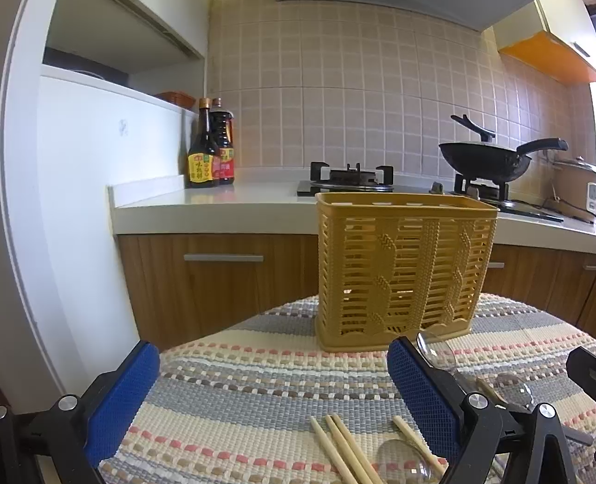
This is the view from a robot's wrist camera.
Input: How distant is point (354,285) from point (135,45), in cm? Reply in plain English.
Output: Looks like 94.8 cm.
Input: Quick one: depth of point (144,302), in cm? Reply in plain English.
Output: Its depth is about 51.7 cm.
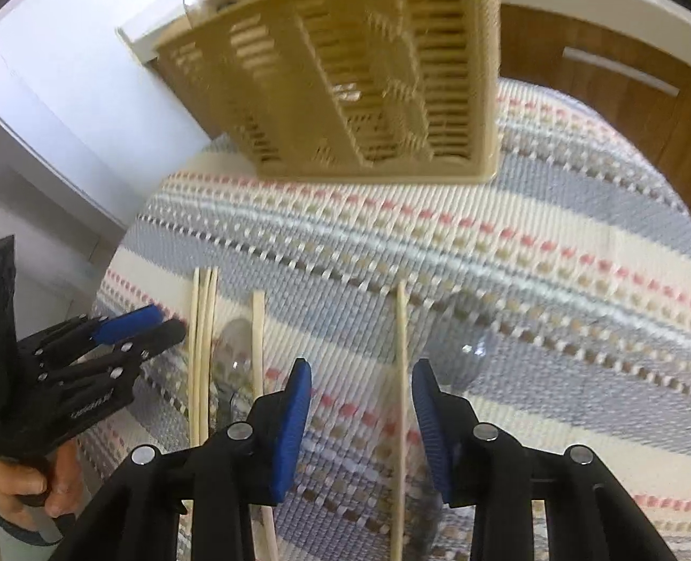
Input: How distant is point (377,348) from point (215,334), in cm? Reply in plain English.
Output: Looks like 11.4 cm.
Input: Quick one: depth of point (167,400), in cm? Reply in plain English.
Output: Its depth is about 20.8 cm.
